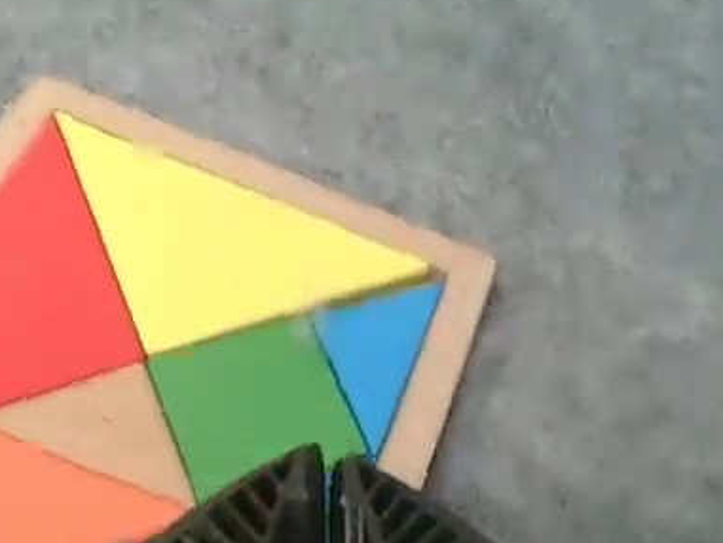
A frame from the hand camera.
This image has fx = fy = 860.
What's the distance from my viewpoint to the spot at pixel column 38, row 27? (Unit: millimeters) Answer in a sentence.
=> The z-distance from the camera to the spot at pixel column 38, row 27 is 232 millimeters.
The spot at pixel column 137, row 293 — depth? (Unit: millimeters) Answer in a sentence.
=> The estimated depth of the spot at pixel column 137, row 293 from the camera is 191 millimeters.
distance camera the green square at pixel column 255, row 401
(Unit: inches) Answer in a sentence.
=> From where the picture was taken, the green square at pixel column 255, row 401 is about 7.2 inches away.
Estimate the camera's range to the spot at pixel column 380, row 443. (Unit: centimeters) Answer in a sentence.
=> The camera is separated from the spot at pixel column 380, row 443 by 18.4 centimeters.
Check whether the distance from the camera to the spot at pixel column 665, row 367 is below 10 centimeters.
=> No
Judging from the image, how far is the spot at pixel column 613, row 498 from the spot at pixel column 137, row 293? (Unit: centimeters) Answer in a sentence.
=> The estimated distance from the spot at pixel column 137, row 293 to the spot at pixel column 613, row 498 is 11.4 centimeters.
